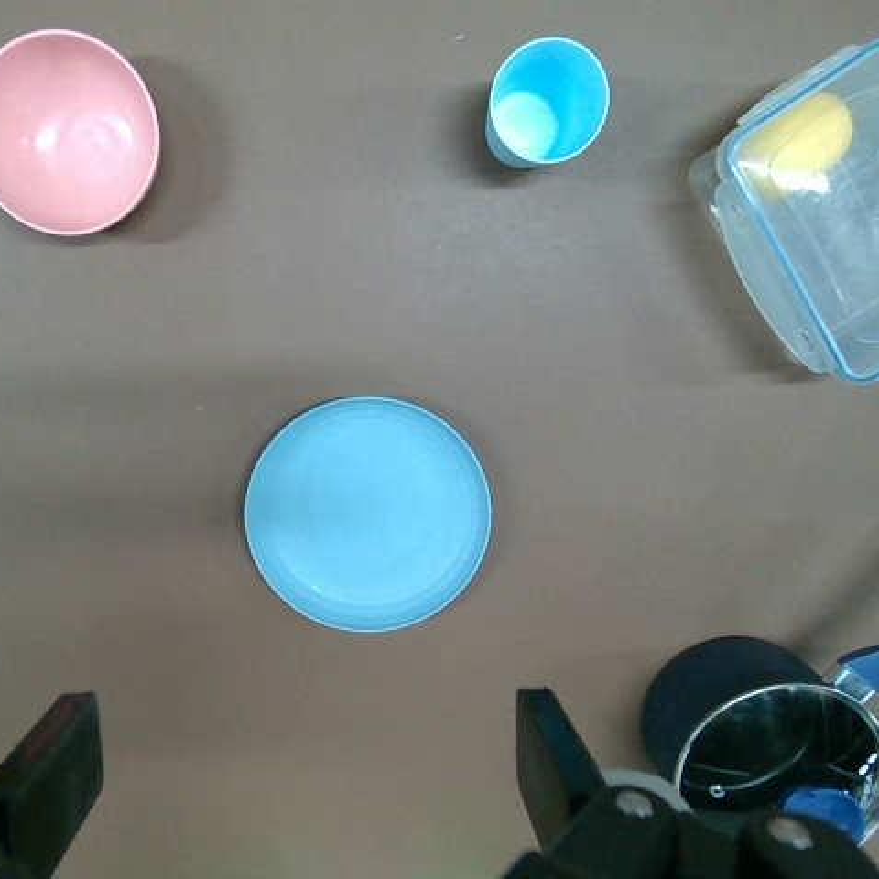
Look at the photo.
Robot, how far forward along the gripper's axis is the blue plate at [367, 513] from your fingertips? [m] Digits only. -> 0.434
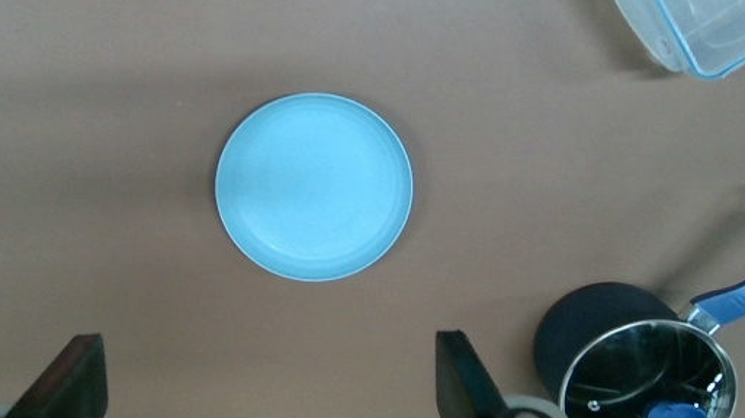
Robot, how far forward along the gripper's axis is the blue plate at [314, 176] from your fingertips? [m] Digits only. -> 0.429
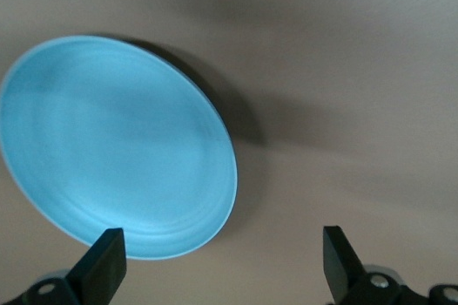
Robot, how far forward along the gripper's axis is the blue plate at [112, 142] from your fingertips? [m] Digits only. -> 0.126
